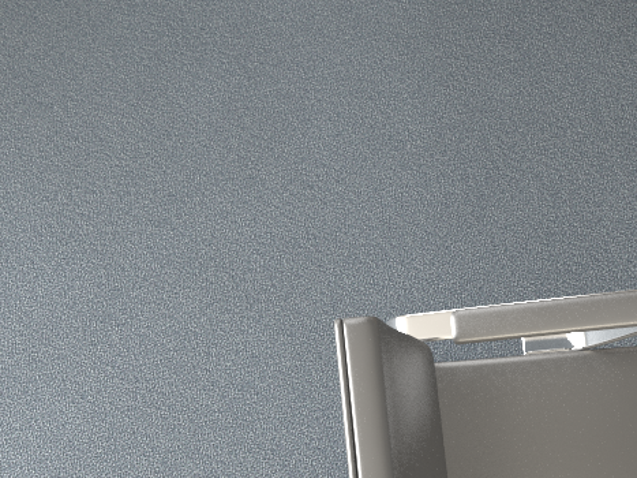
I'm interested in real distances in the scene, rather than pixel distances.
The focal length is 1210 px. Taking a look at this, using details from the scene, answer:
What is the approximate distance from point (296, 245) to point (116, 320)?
395mm

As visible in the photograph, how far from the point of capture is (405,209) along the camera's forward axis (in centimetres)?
251

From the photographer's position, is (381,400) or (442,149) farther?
(442,149)

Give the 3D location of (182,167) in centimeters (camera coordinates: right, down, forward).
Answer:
(-28, -15, 250)

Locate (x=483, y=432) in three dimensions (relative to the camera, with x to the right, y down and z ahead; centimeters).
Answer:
(25, 30, 192)

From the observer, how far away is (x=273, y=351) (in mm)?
2429

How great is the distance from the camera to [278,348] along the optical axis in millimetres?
2432

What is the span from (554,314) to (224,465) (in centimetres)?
91

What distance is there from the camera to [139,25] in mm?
2560

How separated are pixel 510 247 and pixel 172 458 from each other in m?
0.80

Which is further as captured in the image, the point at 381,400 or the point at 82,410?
the point at 82,410

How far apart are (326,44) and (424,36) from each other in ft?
0.69

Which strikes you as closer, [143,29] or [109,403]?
[109,403]

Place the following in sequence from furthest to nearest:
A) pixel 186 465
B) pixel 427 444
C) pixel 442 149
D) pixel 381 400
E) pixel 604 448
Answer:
1. pixel 442 149
2. pixel 186 465
3. pixel 604 448
4. pixel 427 444
5. pixel 381 400

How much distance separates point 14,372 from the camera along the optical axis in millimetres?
2385

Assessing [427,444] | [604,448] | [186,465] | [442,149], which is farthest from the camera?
[442,149]

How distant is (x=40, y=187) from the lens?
8.10 feet

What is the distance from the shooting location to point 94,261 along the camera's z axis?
96.2 inches

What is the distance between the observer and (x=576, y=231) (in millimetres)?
2525

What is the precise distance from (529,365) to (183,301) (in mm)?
787

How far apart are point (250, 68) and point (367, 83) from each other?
0.82 ft

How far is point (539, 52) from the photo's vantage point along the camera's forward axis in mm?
2603

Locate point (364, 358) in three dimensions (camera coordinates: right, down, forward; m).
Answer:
(0.05, 0.13, 1.39)
